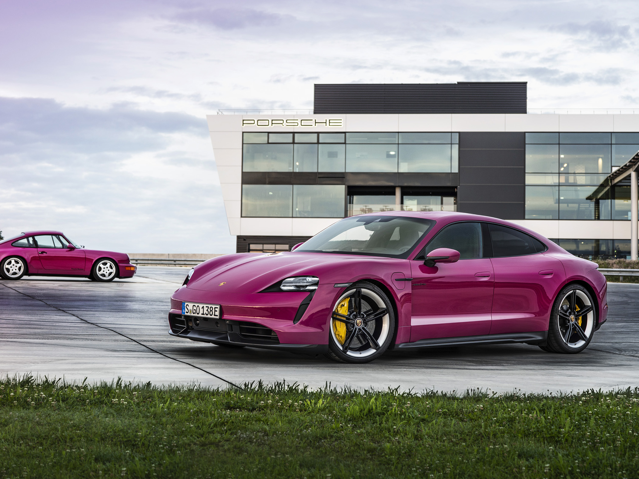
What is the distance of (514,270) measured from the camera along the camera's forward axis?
8105 millimetres

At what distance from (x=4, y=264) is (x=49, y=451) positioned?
1768cm

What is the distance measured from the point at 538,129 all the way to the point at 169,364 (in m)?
45.4

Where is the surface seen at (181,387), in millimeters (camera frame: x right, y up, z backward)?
(-980, -1047, -5268)

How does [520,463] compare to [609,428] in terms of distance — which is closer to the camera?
[520,463]

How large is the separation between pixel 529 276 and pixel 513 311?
1.48ft

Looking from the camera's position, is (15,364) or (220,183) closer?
(15,364)

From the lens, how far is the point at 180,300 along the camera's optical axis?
23.7ft

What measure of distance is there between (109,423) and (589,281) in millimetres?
6375

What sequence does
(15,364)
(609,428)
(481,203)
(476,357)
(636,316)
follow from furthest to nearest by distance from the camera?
(481,203)
(636,316)
(476,357)
(15,364)
(609,428)

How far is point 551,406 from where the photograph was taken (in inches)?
192

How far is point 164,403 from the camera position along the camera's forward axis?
4.55 m

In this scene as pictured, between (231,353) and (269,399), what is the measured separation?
109 inches

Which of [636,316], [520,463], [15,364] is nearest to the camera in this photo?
[520,463]

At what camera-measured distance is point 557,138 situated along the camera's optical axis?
159 ft

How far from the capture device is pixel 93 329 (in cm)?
927

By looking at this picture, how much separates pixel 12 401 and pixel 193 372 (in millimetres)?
1773

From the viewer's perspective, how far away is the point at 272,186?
49.3 metres

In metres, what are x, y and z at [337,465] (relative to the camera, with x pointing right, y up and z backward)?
(0.09, -1.06, -3.50)

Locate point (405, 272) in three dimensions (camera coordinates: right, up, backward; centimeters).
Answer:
(82, -32, -723)

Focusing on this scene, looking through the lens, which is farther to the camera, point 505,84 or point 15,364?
point 505,84

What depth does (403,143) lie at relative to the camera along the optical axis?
4890 centimetres

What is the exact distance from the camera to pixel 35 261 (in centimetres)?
1986
